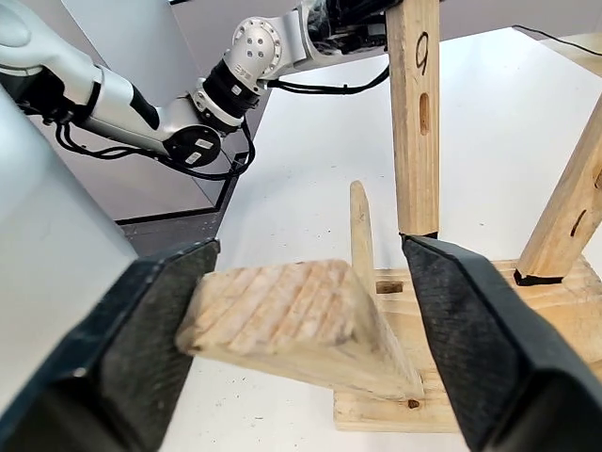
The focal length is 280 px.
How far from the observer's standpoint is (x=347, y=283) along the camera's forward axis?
0.074 metres

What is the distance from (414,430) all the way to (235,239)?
0.320 metres

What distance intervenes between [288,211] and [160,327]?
1.295ft

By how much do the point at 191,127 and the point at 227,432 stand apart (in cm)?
35.7

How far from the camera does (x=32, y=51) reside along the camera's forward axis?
0.862ft

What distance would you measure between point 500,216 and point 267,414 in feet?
1.148

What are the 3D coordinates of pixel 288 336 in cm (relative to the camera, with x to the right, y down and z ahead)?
(-0.4, 2.4, 6.7)

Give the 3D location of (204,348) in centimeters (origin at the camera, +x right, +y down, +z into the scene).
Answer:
(-2.5, 2.8, 7.0)

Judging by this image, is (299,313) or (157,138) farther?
(157,138)

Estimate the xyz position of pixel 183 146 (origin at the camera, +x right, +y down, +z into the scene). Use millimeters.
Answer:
(-171, -125, 400)

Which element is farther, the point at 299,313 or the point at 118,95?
the point at 118,95

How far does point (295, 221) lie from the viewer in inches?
17.13

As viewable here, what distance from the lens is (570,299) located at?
0.255 meters

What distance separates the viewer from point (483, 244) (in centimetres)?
33.6

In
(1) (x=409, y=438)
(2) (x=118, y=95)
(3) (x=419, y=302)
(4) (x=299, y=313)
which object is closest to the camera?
(4) (x=299, y=313)

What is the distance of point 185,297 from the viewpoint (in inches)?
3.05

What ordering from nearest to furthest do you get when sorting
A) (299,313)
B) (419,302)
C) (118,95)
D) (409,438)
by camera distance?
(299,313), (419,302), (409,438), (118,95)

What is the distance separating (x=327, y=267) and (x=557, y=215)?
236mm

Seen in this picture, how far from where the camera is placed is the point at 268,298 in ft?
0.243

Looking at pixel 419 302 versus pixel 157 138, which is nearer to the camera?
pixel 419 302

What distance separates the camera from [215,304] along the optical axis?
75 mm

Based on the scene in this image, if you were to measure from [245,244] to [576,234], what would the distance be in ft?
1.191

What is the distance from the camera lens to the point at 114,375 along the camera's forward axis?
0.056 m
